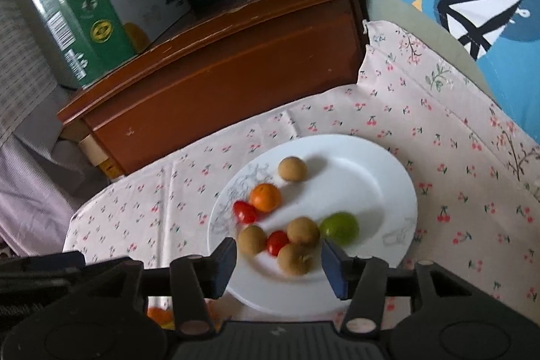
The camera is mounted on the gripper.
**Question:** Counting items across the picture from one side, which side, left or right, should you count from for the red cherry tomato at (244, 212) to be counted after the green lime-like fruit at (339, 228)?
**Answer:** Right

**Question:** Reading the photo as a north-up map, which of the tan round fruit at (292, 169) or the green lime-like fruit at (339, 228) would you reach first when walking in from its southern edge?
**Answer:** The green lime-like fruit

**Question:** With scissors working up from the picture's bottom, which of the tan round fruit at (292, 169) or the green lime-like fruit at (339, 228) do they reach first?
**Answer:** The green lime-like fruit

**Question:** If the red cherry tomato at (244, 212) should be pushed away from the green lime-like fruit at (339, 228), do the fingers go on its left or right side in the camera image?
**Answer:** Right

